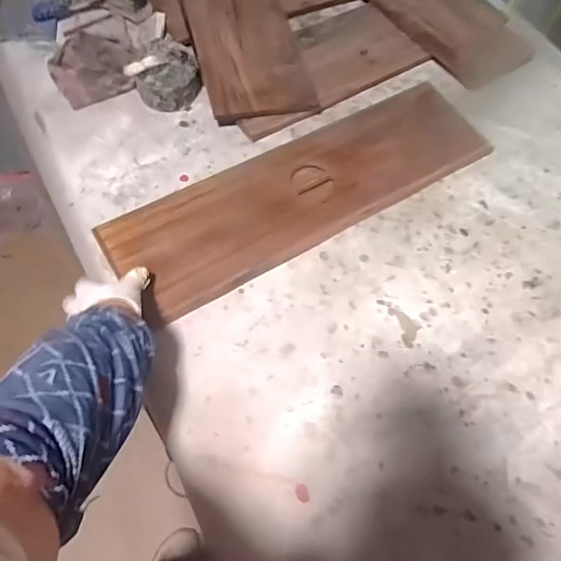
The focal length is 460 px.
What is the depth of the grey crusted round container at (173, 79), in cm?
78.5
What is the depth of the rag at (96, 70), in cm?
79.1
